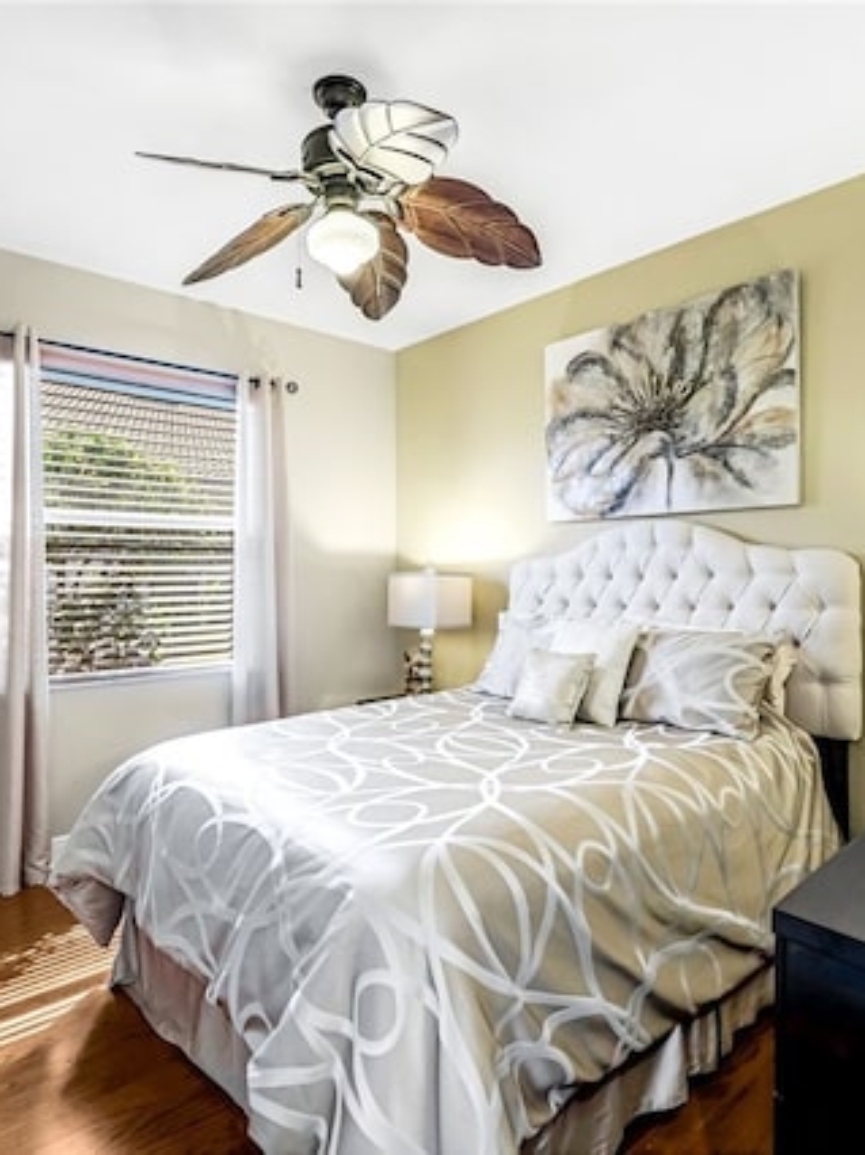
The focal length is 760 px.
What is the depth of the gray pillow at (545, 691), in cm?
262.5
